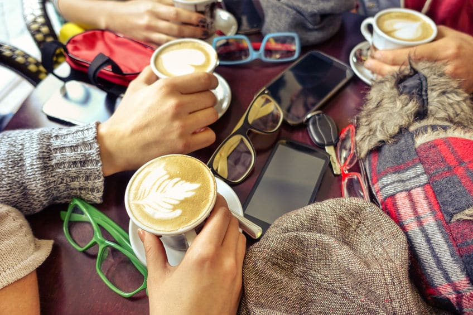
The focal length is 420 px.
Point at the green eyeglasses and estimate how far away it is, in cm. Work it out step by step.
Location: (109, 251)
Opposite edges: (70, 203), (140, 290)
Size in pixels = √((140 − 70)² + (290 − 203)²) = 112 px
Real size ≈ 14.2 cm
Distance = focal length × real size / size in pixels = 420 × 14.2 / 112 = 53.2 cm
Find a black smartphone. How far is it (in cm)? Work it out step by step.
Location: (285, 181)
Opposite edges: (252, 220), (315, 148)
Size in pixels = √((315 − 252)² + (220 − 148)²) = 96 px
Real size ≈ 13.4 cm
Distance = focal length × real size / size in pixels = 420 × 13.4 / 96 = 58.6 cm
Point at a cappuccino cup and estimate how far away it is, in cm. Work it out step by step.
Location: (172, 198)
Opposite edges: (154, 233), (192, 156)
Size in pixels = √((192 − 154)² + (233 − 156)²) = 86 px
Real size ≈ 9.7 cm
Distance = focal length × real size / size in pixels = 420 × 9.7 / 86 = 47.4 cm
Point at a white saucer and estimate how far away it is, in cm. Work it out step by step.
Location: (175, 253)
Opposite edges: (136, 254), (235, 195)
Size in pixels = √((235 − 136)² + (254 − 195)²) = 115 px
Real size ≈ 14.4 cm
Distance = focal length × real size / size in pixels = 420 × 14.4 / 115 = 52.6 cm
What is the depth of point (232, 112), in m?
0.66
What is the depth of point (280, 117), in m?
0.64
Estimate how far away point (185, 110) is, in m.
0.59
